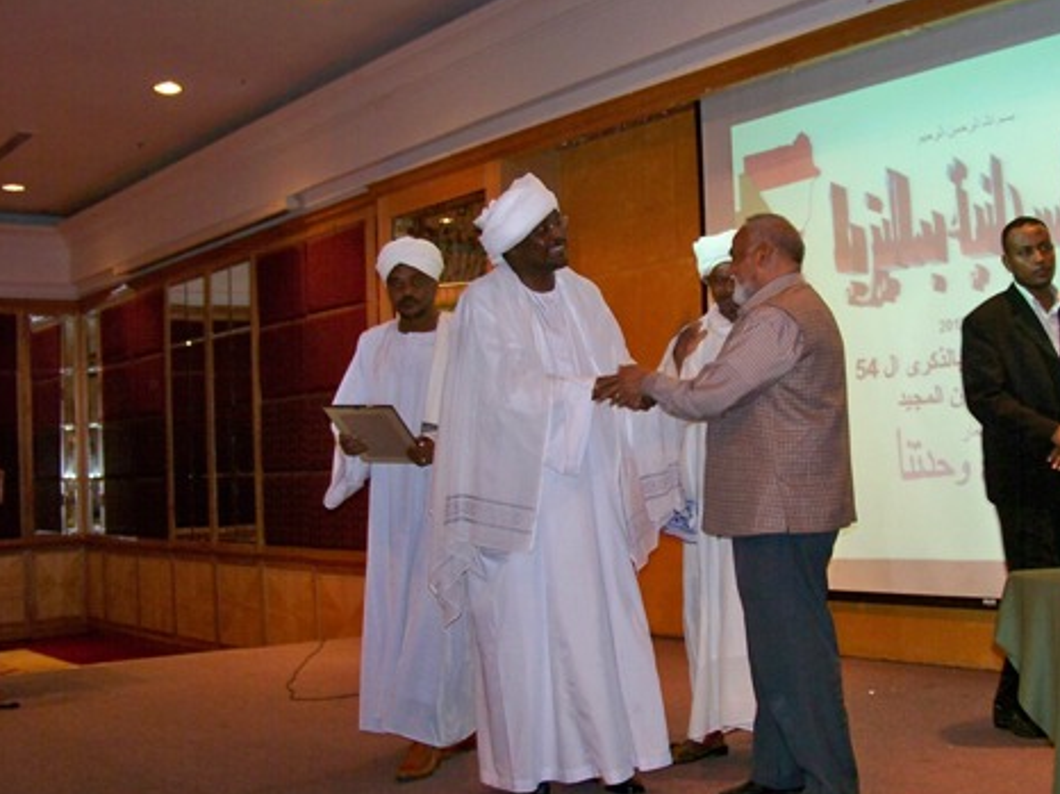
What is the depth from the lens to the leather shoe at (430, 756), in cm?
468.1
